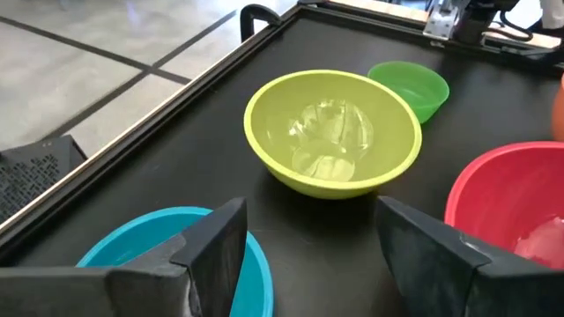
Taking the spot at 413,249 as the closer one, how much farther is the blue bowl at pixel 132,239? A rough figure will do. 0.17 m
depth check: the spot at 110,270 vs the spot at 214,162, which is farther the spot at 214,162
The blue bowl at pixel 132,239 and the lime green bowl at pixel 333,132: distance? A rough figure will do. 0.27 m
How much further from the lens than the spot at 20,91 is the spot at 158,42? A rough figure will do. 0.45 m
